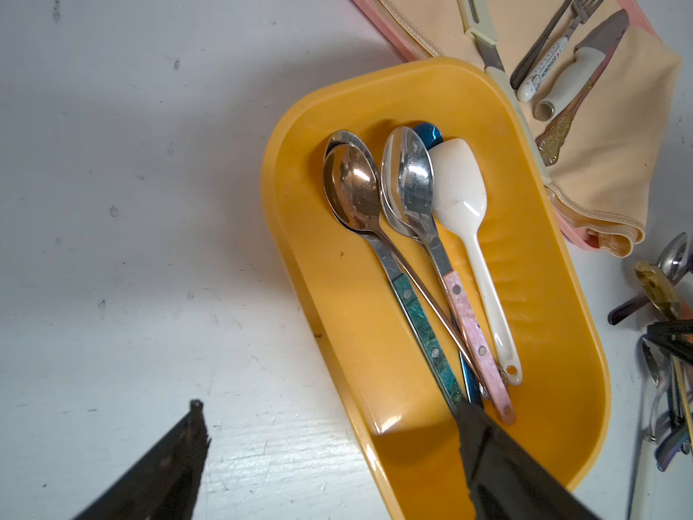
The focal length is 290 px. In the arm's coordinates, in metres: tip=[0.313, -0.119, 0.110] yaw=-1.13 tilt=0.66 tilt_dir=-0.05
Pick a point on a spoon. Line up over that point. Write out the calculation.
Spoon: at (405, 165)
Spot straight below the gripper: (279, 353)
Offset right in the picture ≈ 0.074 m
Offset up in the picture ≈ 0.113 m
Picture right, in the arm's axes = (cos(yaw), sin(yaw)) = (cos(-1.13), sin(-1.13)) = (0.427, -0.904)
Picture up, in the arm's axes = (-sin(yaw), cos(yaw)) = (0.904, 0.427)
Move = offset right * picture right + offset up * picture up = 0.074 * (0.427, -0.904) + 0.113 * (0.904, 0.427) = (0.134, -0.019) m
Goal = tip + move = (0.313, -0.119) + (0.134, -0.019) = (0.447, -0.138) m
Length of the move = sqrt(0.134^2 + (-0.019)^2) = 0.135 m
Lined up before the move (within 0.02 m)? 0.135 >= 0.02, so no
